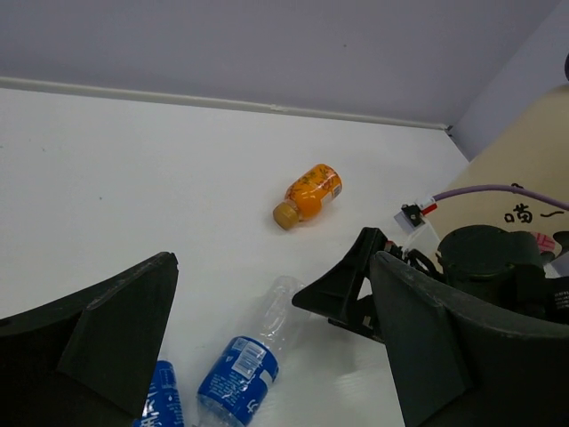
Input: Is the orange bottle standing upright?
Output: No, the orange bottle is lying on its side.
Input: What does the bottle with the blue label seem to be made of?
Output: Clear plastic
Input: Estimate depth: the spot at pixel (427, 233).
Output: About 38.3 cm from the camera.
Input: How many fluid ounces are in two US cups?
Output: There are 16 US fluid ounces in two US cups.
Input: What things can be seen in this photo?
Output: There is an orange bottle, a clear bottle with a blue label, another blue item partly hidden, black gripper parts, a purple cable and a tan object with dark writing, all on or around a white surface.
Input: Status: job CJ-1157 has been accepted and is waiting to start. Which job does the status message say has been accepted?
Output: The accepted job is CJ-1157.
